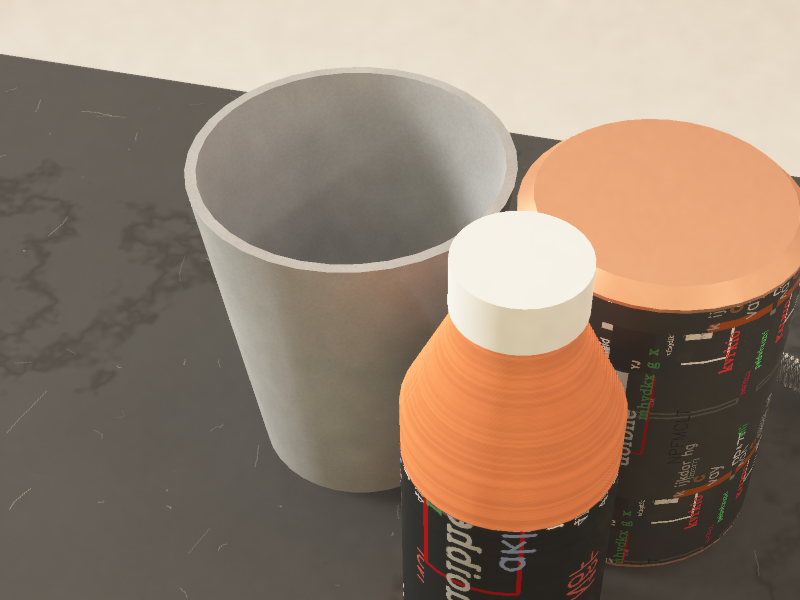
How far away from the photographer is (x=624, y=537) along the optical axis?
0.372m

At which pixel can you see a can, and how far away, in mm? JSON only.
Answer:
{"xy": [680, 312], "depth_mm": 311}

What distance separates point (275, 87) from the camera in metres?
0.384

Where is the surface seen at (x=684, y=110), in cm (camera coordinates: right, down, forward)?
(38.0, -25.3, 178.2)

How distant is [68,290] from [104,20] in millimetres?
1580

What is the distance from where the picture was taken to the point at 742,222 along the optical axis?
0.327m

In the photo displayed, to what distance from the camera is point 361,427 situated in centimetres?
37.9

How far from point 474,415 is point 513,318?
27 millimetres

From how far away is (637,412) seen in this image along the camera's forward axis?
336mm

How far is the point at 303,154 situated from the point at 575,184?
0.097 m

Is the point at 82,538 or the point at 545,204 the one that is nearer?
the point at 545,204

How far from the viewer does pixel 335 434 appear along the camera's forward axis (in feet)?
1.257

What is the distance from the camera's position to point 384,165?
406 mm

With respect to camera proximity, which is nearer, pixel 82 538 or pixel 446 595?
pixel 446 595

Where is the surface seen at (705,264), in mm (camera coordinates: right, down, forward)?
(72, -8, 316)

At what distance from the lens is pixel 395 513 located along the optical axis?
40.1 centimetres

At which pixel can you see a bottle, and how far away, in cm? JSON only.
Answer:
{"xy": [511, 423], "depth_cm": 27.7}

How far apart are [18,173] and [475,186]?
0.221m
